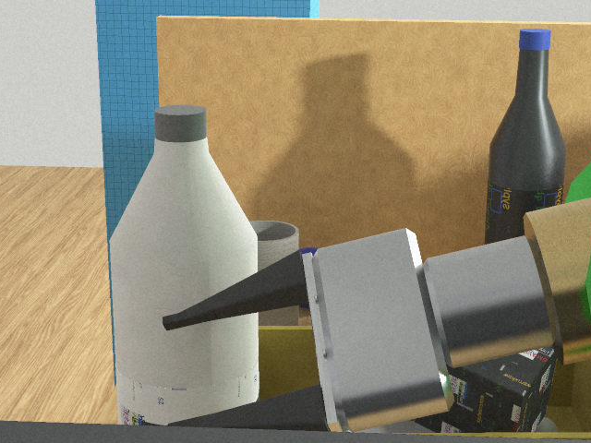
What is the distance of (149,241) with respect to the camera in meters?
0.636

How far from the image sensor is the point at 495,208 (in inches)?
43.74

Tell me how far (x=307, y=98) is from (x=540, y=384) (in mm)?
513

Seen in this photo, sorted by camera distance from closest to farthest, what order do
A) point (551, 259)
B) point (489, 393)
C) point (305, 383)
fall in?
point (551, 259) < point (489, 393) < point (305, 383)

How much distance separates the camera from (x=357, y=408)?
54.4cm

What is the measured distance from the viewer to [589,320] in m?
0.536

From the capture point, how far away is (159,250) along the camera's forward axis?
633mm

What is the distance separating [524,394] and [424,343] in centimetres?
25.0

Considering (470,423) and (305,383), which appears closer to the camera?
(470,423)

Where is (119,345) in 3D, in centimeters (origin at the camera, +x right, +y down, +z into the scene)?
(-10.5, 7.4, 66.8)

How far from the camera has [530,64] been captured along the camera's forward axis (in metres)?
1.074

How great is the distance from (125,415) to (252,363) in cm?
8.3

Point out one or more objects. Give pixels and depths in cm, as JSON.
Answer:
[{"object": "bottle", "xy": [175, 271], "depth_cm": 63.2}]

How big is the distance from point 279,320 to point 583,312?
602 mm

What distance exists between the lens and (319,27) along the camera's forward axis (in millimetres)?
1197

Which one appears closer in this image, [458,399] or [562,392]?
[458,399]

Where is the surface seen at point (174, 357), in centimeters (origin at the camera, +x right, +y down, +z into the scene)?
(-7.0, 7.9, 64.7)

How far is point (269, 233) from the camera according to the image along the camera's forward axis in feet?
3.785
